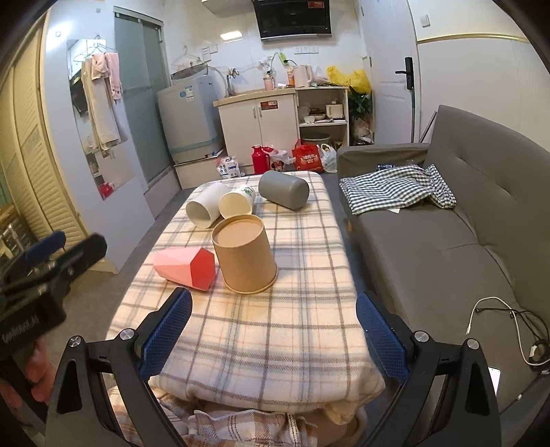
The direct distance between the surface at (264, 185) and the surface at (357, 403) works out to 44.3 centimetres.
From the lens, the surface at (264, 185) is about 47.2 centimetres away.
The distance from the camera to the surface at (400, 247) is 59.5 centimetres.
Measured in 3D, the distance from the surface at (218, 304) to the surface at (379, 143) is 210.5 centimetres.
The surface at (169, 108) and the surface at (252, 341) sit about 205.6 centimetres from each other.
